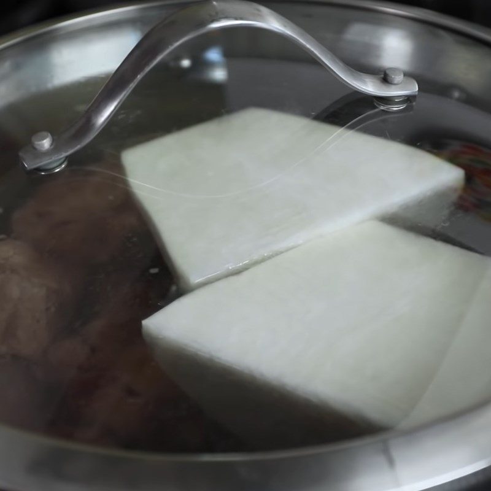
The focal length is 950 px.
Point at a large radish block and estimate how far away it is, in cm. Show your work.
Pixel: (274, 189)
Edges: (139, 199), (461, 172)
Size in pixels = √((461 − 139)² + (199 − 172)²) = 323 px
True size ≈ 10.2 cm
Distance from the camera = focal length × true size ÷ size in pixels = 950 × 10.2 ÷ 323 = 30.0 cm
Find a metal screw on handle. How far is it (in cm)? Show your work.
Pixel: (45, 146)
Edges: (38, 132), (56, 172)
Size in pixels = √((56 − 38)² + (172 − 132)²) = 44 px
True size ≈ 1.4 cm
Distance from the camera = focal length × true size ÷ size in pixels = 950 × 1.4 ÷ 44 = 30.2 cm
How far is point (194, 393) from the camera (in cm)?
24.8
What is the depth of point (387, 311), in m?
0.259
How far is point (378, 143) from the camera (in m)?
0.317
